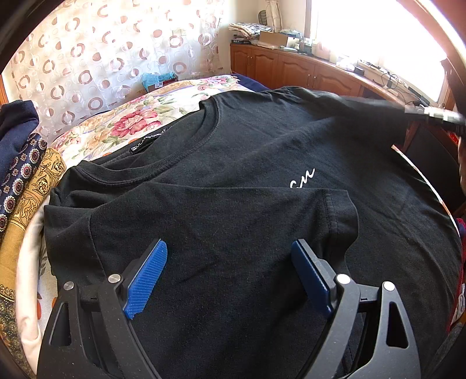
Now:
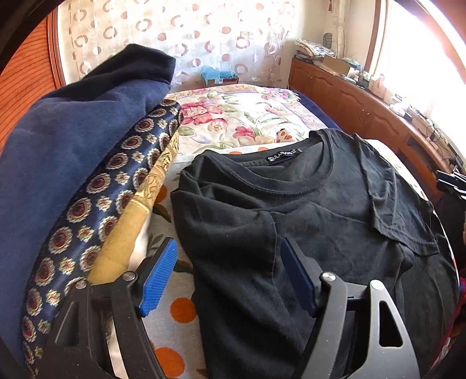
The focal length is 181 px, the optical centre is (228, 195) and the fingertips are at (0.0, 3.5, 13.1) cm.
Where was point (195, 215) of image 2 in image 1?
[50, 224]
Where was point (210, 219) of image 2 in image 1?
[56, 225]
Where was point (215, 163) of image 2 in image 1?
[77, 172]
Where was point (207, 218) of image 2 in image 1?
[55, 225]
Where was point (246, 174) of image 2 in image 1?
[103, 173]
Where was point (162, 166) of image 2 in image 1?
[37, 189]
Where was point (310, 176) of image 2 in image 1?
[177, 151]
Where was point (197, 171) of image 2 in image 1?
[62, 184]
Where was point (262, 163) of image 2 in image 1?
[124, 156]
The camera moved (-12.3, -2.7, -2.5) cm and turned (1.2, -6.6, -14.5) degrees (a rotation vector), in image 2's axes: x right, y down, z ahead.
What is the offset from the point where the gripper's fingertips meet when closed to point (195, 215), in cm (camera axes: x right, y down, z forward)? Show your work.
Match in image 1: (50, 224)
Lens distortion: too large to triangulate
Depth ≈ 14.6 cm
Right of the camera = (x - centre x) · depth / focal length = (195 - 228) · 14.6 / 181 = -2.7 cm
Down from the camera = (y - centre y) · depth / focal length = (215 - 195) · 14.6 / 181 = 1.6 cm
Offset = (right, down, depth) - fingertips = (-2.7, 1.6, 14.6) - (0.0, 3.5, 13.1) = (-2.7, -1.9, 1.5) cm
Between the fingers? no
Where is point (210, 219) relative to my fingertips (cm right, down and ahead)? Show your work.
Match in image 1: (56, 225)
Lens distortion: too large to triangulate
Depth ≈ 14.0 cm
Right of the camera = (x - centre x) · depth / focal length = (210 - 228) · 14.0 / 181 = -1.4 cm
Down from the camera = (y - centre y) · depth / focal length = (219 - 195) · 14.0 / 181 = 1.9 cm
Offset = (right, down, depth) - fingertips = (-1.4, 1.9, 14.0) - (0.0, 3.5, 13.1) = (-1.4, -1.6, 0.9) cm
Between the fingers? maybe
